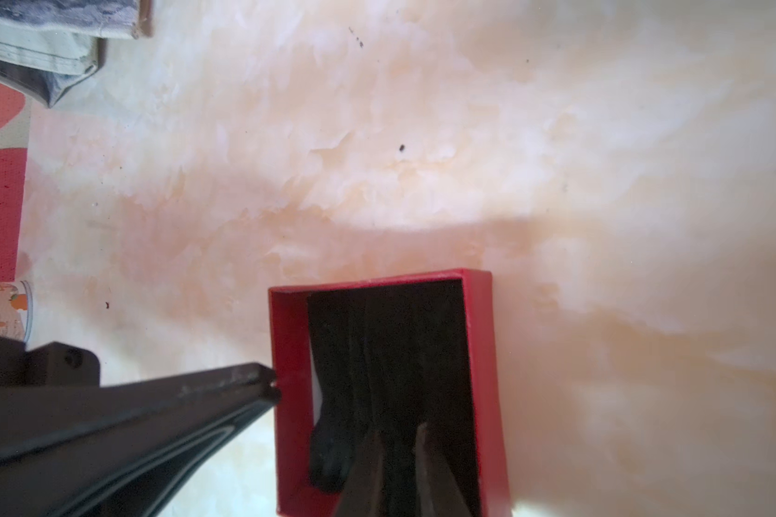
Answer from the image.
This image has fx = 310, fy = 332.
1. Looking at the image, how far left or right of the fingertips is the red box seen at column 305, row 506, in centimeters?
I'd say 3.6 cm to the left.
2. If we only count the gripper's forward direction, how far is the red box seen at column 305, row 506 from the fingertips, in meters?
Roughly 0.008 m ahead of the tips.
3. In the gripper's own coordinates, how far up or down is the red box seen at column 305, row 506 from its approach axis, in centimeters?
It's 4.5 cm down in the gripper's frame.
